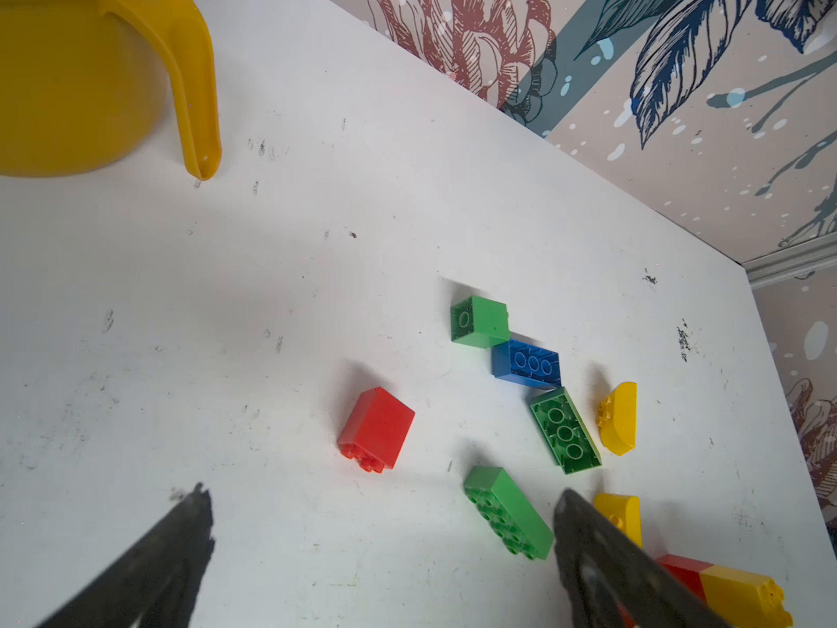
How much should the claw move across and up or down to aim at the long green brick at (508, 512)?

Right 91 mm, down 147 mm.

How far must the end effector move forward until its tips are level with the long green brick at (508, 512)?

100 mm.

